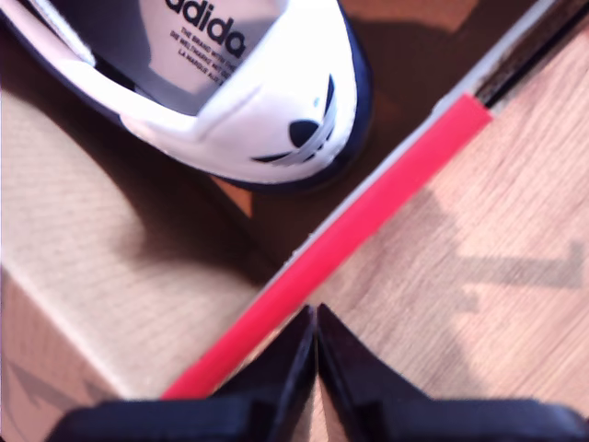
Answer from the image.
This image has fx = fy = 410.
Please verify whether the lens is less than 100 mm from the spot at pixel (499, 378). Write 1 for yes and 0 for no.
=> 0
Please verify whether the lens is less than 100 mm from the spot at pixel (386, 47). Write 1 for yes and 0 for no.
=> 0
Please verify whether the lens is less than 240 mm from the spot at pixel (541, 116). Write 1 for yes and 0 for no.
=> 1
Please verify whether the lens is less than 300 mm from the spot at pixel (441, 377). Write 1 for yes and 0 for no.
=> 1
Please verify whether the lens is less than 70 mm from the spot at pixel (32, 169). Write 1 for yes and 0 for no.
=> 0
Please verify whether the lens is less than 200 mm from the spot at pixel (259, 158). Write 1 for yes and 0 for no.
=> 1
